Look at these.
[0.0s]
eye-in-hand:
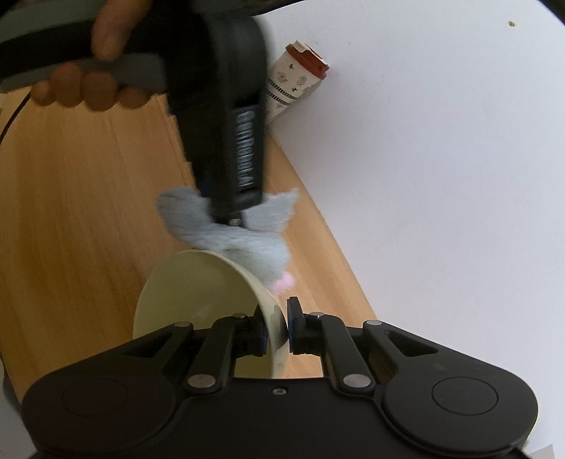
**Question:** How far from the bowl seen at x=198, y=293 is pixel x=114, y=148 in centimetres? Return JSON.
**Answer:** {"estimate_cm": 30.3}

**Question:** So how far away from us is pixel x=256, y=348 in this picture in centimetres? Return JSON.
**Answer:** {"estimate_cm": 10.0}

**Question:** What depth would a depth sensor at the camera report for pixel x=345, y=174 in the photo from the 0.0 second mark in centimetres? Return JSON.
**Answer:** {"estimate_cm": 42.0}

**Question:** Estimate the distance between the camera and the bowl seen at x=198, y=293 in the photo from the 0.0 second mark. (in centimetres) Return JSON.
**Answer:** {"estimate_cm": 16.7}

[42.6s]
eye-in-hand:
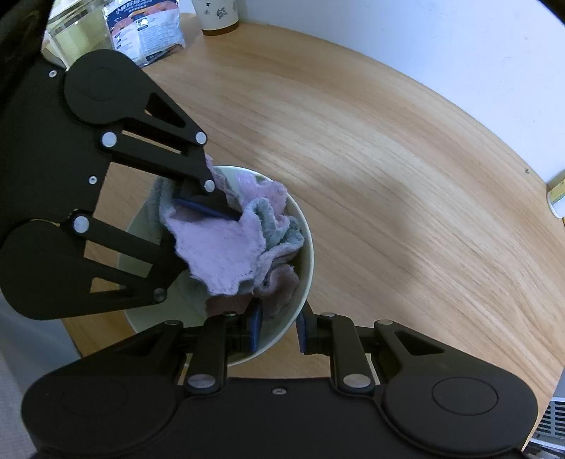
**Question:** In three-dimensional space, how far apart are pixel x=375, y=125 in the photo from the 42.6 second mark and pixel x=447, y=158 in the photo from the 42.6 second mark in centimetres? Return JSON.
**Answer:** {"estimate_cm": 8.1}

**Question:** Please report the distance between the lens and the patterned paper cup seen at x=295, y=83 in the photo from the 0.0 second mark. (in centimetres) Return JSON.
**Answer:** {"estimate_cm": 37.0}

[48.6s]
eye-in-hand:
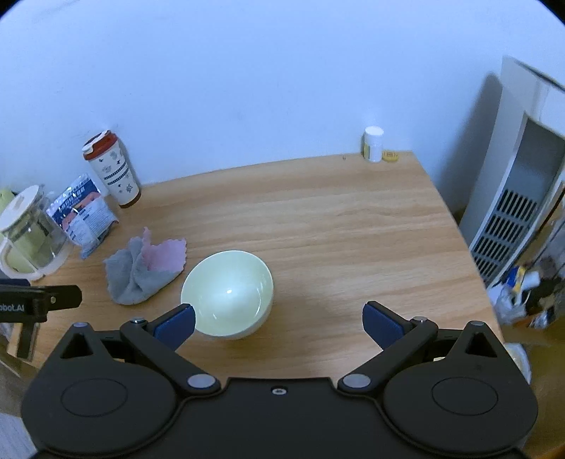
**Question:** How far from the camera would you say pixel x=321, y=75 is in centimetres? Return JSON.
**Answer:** {"estimate_cm": 39.0}

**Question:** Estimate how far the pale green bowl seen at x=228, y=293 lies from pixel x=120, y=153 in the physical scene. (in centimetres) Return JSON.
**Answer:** {"estimate_cm": 39.5}

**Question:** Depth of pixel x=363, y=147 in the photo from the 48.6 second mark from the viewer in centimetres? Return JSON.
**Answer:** {"estimate_cm": 50.2}

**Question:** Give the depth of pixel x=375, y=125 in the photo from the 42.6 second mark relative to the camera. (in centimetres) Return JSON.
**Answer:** {"estimate_cm": 23.2}

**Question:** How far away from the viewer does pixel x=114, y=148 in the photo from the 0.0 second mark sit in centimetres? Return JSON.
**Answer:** {"estimate_cm": 31.7}

